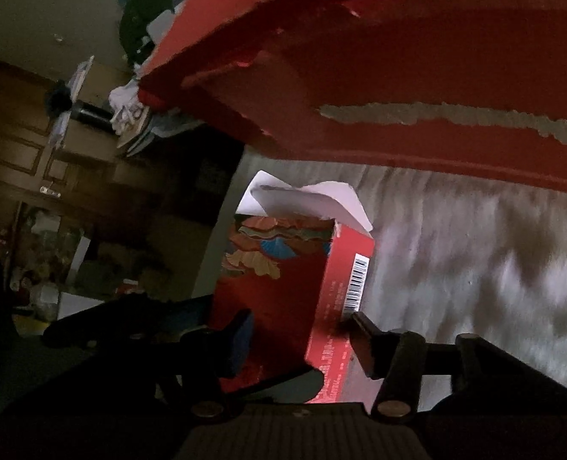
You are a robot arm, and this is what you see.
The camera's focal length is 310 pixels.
The distance from the rumpled white sheet seen at (494, 269) to the small red carton seen at (285, 285) is 10.5 cm.
From where the picture was taken, point (365, 204) is about 18.8 cm away.
Along the camera's viewing axis, the rumpled white sheet seen at (494, 269) is 12.5 cm out.
Measured from the camera, point (452, 67) is 7.3 cm away.
Point (473, 307) and point (332, 25) differ in depth, and the closer of them is point (332, 25).
